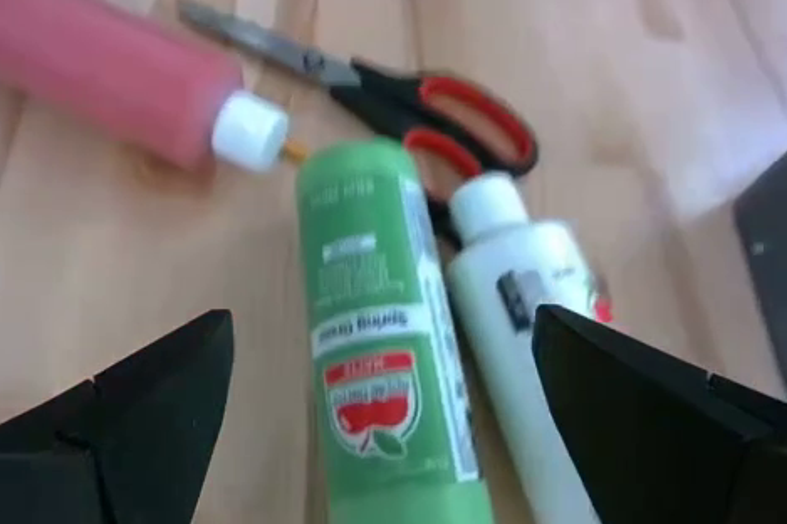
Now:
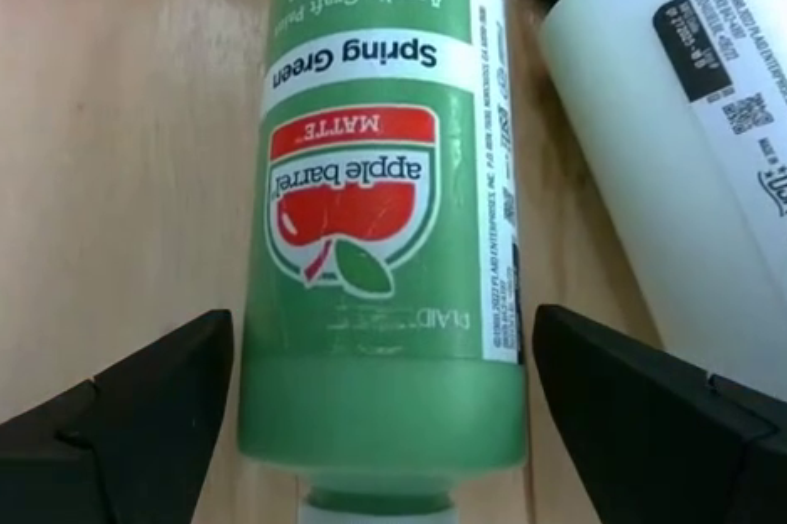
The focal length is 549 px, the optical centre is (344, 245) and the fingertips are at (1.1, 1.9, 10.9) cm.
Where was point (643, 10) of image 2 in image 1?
[492, 277]
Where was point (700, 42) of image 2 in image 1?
[520, 301]
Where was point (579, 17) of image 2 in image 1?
[464, 274]
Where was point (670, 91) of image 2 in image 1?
[507, 328]
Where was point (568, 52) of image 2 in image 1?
[459, 293]
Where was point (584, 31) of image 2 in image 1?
[466, 283]
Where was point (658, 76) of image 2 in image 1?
[501, 318]
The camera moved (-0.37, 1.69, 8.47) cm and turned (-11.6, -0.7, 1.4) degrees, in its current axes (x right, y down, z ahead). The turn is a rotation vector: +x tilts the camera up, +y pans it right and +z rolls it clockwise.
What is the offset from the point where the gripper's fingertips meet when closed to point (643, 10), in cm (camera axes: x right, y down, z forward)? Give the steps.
Match in image 1: (492, 277)
Lens distortion: small
With the camera's turn undone = (492, 277) rotated by (11.6, 0.7, -1.4) degrees = (500, 161)
Disparity in y = 161 - 10 = 151 px
Pixels from centre = 161 - 245 = -84 px
Depth = (focal length * move down - pixels from centre * move ahead) / disparity = (549 * 1.69 - (-84) * 8.47) / 151 = (927.81 - (-711.48)) / 151 = 1639.29 / 151 = 10.9 cm
Right of the camera = (x - centre x) * depth / focal length = (643 - 344) * 10.9 / 549 = 5.9 cm
Down from the camera = (y - centre y) * depth / focal length = (10 - 245) * 10.9 / 549 = -4.7 cm
From the fingertips = (right, down, depth) - fingertips = (5.9, -4.7, 10.9) - (1.1, 1.9, 10.9) = (4.8, -6.6, 0.0) cm
Would closing now pinch that exact spot? no
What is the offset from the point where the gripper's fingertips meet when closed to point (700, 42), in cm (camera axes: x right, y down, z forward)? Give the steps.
Match in image 1: (520, 301)
Lens distortion: small
With the camera's turn undone = (520, 301) rotated by (11.6, 0.7, -1.4) degrees = (528, 185)
Disparity in x = 528 - 700 = -172 px
Pixels from centre = 528 - 344 = 184 px
Depth = (focal length * move right - pixels from centre * move ahead) / disparity = (549 * (-0.37) - 184 * 8.47) / (-172) = (-203.13 - 1558.48) / (-172) = -1761.61 / (-172) = 10.2 cm
Right of the camera = (x - centre x) * depth / focal length = (700 - 344) * 10.2 / 549 = 6.6 cm
Down from the camera = (y - centre y) * depth / focal length = (42 - 245) * 10.2 / 549 = -3.8 cm
From the fingertips = (right, down, depth) - fingertips = (6.6, -3.8, 10.2) - (1.1, 1.9, 10.9) = (5.5, -5.7, -0.7) cm
Would closing now pinch that exact spot? no
